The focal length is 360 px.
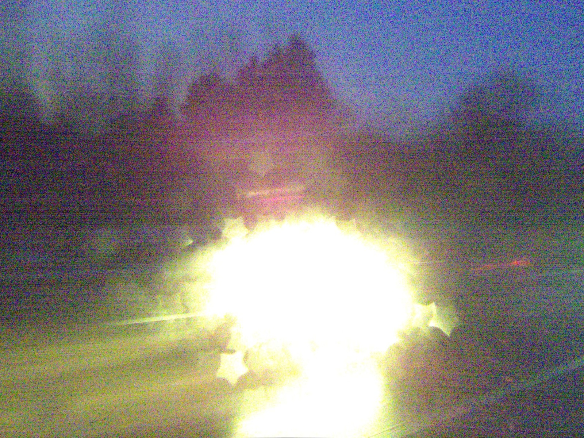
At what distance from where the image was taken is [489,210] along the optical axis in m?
26.3

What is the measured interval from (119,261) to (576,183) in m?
37.0

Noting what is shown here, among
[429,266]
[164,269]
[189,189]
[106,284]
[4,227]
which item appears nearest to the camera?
[429,266]

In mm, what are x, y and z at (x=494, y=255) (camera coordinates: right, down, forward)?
(3199, 551, 5707)

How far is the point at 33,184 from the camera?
1222 centimetres

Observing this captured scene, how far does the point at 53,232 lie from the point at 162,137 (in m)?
6.08

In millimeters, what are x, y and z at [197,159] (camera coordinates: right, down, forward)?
(-4801, -2891, 18146)

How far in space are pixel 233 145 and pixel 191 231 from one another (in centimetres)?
563

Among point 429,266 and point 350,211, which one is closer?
point 429,266

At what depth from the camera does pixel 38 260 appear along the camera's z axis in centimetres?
1002

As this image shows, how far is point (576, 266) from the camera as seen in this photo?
1251 centimetres

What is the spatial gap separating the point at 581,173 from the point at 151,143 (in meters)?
35.7

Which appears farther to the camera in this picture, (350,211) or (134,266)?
(350,211)

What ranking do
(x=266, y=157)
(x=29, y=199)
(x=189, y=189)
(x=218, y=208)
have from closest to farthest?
(x=29, y=199) < (x=189, y=189) < (x=218, y=208) < (x=266, y=157)

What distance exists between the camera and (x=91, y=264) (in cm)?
1042

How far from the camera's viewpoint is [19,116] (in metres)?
15.1

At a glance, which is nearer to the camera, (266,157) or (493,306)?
(493,306)

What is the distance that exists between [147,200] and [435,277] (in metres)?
12.4

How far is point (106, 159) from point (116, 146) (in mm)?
857

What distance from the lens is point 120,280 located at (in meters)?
9.54

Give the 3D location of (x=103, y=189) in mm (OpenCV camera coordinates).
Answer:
(-7280, -1097, 13844)

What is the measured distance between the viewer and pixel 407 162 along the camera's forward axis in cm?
2164

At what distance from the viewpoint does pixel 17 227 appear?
11121 mm
